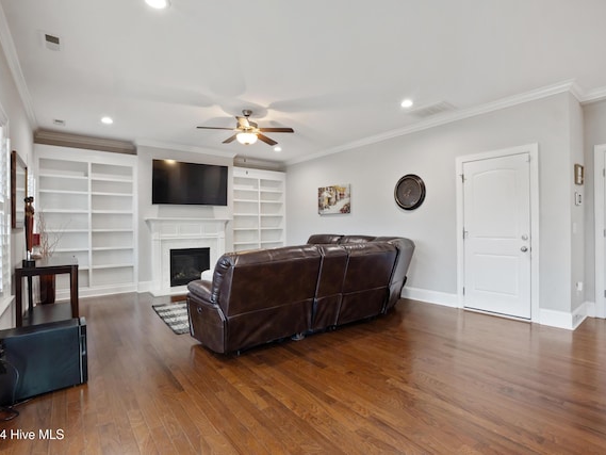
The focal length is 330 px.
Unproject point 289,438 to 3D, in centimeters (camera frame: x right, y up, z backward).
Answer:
(-8, -117, -186)

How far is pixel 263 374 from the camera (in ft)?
8.72

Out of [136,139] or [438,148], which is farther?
[136,139]

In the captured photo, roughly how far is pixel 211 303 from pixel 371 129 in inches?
150

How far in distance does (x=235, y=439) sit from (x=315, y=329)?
171 cm

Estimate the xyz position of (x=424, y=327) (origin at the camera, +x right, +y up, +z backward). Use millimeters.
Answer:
(1381, -1137, -3773)

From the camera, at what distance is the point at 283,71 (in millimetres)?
3350

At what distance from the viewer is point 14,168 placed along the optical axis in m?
3.20

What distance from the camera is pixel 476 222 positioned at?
4443mm

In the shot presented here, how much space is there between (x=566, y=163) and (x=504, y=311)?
1.88 m

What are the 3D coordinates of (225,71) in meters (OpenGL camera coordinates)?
(-0.77, 1.55, -3.34)

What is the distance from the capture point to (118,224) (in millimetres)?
6033

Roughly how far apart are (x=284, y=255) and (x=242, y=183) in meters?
5.01

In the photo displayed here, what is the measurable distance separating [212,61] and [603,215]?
4774 millimetres

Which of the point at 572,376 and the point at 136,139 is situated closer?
the point at 572,376

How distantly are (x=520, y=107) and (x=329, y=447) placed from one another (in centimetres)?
425

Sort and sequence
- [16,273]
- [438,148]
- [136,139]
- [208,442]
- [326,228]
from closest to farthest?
[208,442]
[16,273]
[438,148]
[136,139]
[326,228]

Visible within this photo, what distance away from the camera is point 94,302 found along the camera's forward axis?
516cm

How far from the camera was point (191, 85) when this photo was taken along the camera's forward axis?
3.65 m

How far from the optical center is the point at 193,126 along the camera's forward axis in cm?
513

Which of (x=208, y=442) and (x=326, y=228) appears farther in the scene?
(x=326, y=228)

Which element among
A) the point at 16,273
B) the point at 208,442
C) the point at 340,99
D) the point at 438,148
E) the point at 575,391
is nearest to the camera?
the point at 208,442

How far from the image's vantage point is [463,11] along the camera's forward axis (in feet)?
7.83
